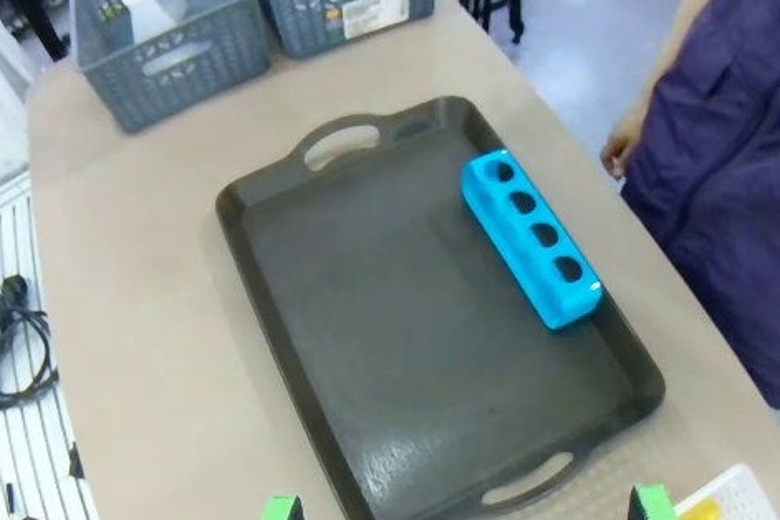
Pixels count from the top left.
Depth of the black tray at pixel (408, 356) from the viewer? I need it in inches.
~20.6 in
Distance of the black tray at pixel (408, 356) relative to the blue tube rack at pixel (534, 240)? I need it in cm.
~14.8 cm
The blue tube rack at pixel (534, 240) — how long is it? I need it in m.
~0.174 m
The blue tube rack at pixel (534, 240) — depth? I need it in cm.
~51.1 cm
